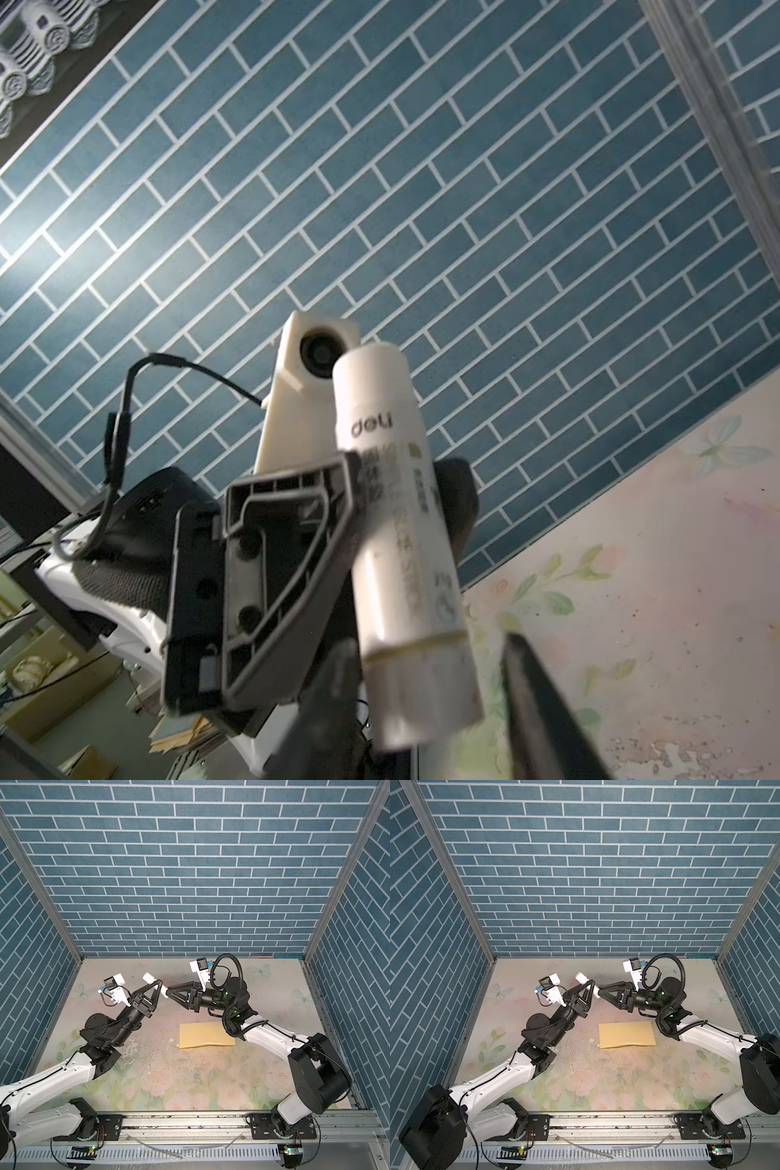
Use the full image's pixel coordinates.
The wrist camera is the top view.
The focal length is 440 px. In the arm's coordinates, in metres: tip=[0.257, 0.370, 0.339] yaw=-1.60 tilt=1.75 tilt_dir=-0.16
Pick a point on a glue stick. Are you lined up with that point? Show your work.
Glue stick: at (384, 471)
Spot straight below the gripper: (421, 660)
Error right in the picture ≈ 0.009 m (measured parallel to the ground, though from here the point appears left of the landing spot)
Error up in the picture ≈ 0.024 m
Picture right, in the arm's axes = (cos(yaw), sin(yaw)) = (cos(-1.60), sin(-1.60)) = (-0.029, -1.000)
Picture up, in the arm's axes = (-sin(yaw), cos(yaw)) = (1.000, -0.029)
Move = error right × picture right + error up × picture up = 0.009 × (-0.029, -1.000) + 0.024 × (1.000, -0.029) = (0.024, -0.010) m
Target = tip + move = (0.257, 0.370) + (0.024, -0.010) = (0.281, 0.360) m
Length of the move = √(0.024² + (-0.010)²) = 0.026 m
Lined up (within 0.02 m)? 0.026 ≥ 0.02, so no
